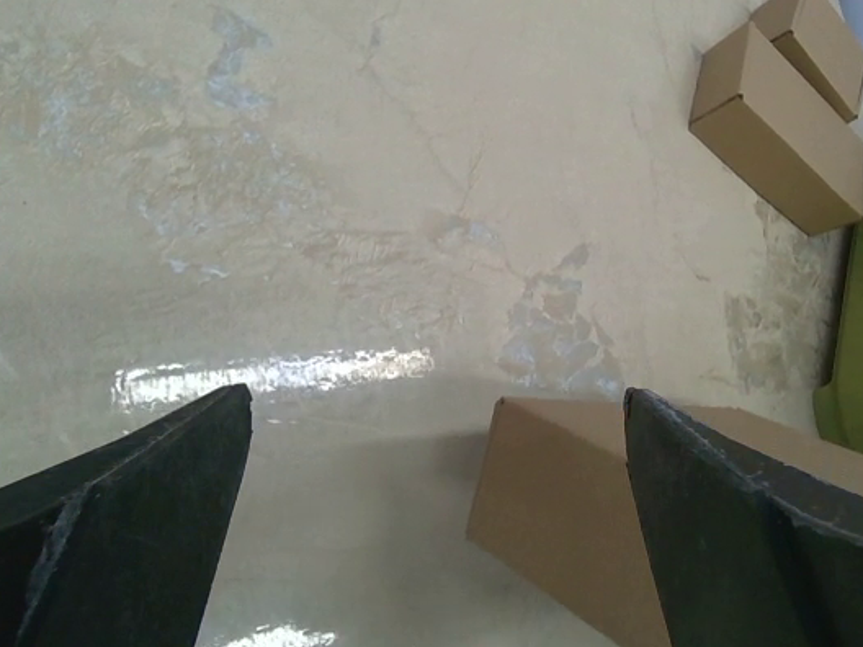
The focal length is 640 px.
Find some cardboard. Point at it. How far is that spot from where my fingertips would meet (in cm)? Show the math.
Where the fingertips would meet: pixel (434, 401), depth: about 14.8 cm
Cardboard: pixel (759, 115), depth: about 50.7 cm
Forward = object depth - fingertip depth = 50.7 - 14.8 = 35.9 cm
Right of the fingertips: about 24.0 cm
Down from the fingertips: about -16.9 cm
Straight-line distance = sqrt(forward^2 + right^2 + down^2) = sqrt(35.9^2 + 24.0^2 + (-16.9)^2) = 46.4 cm
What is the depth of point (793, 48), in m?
0.563
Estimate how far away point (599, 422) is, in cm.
26.3
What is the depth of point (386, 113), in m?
0.372
